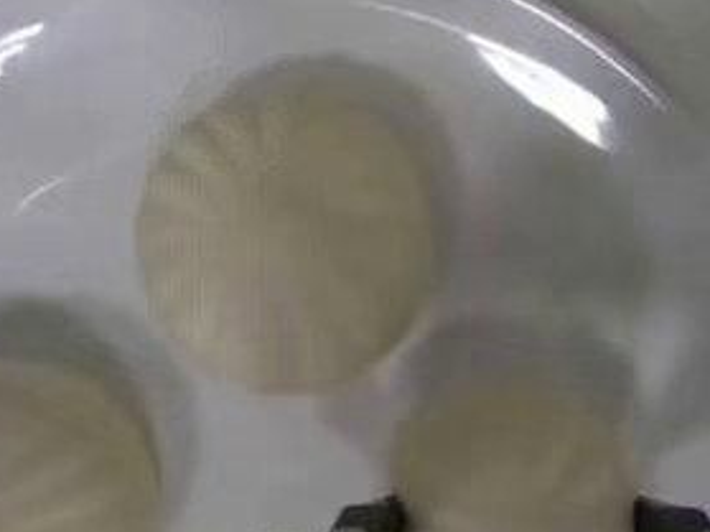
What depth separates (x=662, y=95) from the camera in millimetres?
229

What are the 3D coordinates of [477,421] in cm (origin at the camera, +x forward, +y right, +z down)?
(22.7, 3.4, 4.3)

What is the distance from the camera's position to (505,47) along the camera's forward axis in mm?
229

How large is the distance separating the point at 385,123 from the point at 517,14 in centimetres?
4.7

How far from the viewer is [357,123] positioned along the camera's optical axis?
9.33 inches

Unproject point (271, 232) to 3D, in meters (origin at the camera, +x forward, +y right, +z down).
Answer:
(0.234, -0.022, -0.009)

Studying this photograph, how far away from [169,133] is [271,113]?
29mm

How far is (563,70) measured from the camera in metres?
0.23

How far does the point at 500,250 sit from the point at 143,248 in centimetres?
10.0

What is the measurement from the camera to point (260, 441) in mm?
243

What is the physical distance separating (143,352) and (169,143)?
5.9cm

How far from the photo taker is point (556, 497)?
0.712 feet

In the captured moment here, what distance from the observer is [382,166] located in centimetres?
23.7

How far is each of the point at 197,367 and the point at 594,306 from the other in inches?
4.54

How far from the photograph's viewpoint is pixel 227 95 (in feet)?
0.78

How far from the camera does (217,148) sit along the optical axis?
9.39 inches

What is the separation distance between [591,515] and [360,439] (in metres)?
0.07

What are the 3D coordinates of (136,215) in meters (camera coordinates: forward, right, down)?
(0.243, -0.059, -0.014)
